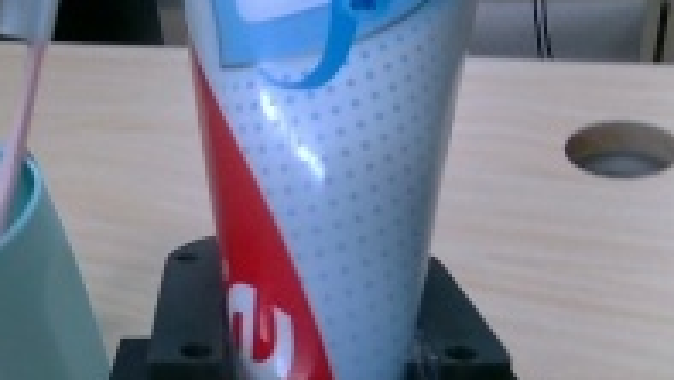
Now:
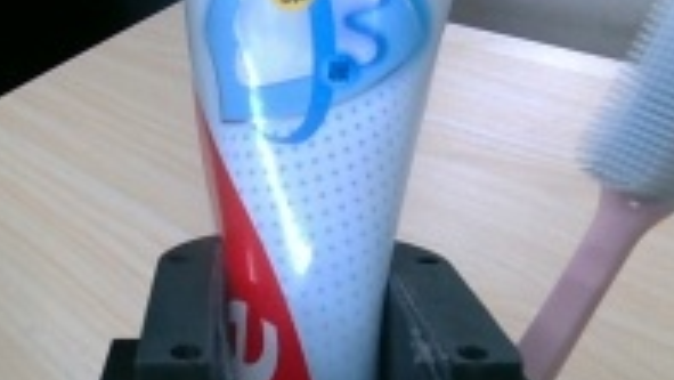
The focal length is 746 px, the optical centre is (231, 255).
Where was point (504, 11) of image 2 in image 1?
hidden
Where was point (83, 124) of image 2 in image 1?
out of view
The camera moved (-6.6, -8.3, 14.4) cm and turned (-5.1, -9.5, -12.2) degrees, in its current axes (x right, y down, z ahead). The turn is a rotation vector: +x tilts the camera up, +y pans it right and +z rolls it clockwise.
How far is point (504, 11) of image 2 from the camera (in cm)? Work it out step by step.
Match in image 1: hidden, so can't triangulate
Depth ≈ 146.2 cm
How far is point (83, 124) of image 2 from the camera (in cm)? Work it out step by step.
Match in image 1: out of view, so can't triangulate
Depth ≈ 41.3 cm
